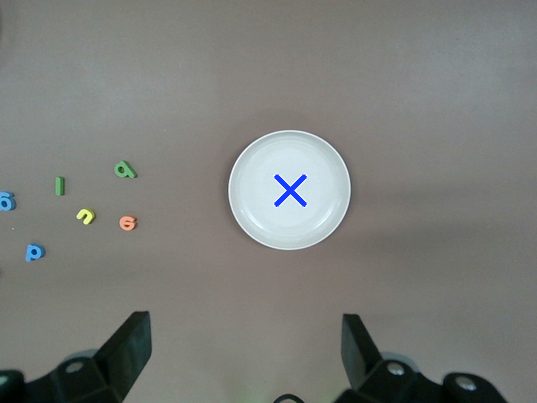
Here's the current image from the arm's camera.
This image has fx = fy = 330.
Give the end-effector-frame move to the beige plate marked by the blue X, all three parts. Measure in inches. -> Right: 1.8in, then up: 1.4in, then forward: 15.4in.
